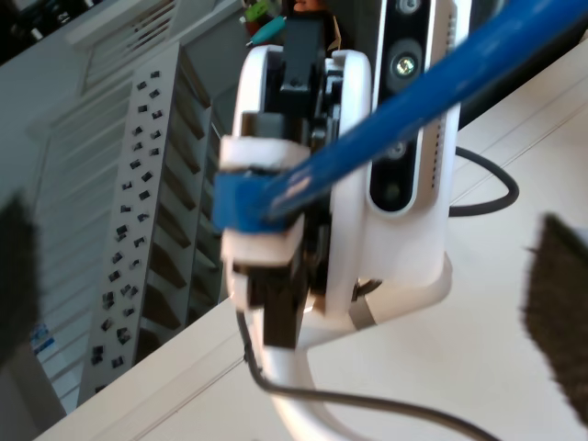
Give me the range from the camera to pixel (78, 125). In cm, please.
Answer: The depth is 358.9 cm.
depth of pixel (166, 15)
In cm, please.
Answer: That's 375.5 cm.
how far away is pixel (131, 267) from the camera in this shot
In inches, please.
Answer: Estimated at 116.2 in.
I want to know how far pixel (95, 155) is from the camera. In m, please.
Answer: The depth is 3.501 m.
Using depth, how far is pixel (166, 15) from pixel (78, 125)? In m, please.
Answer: Close to 0.938 m.
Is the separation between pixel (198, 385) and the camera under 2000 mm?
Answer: yes
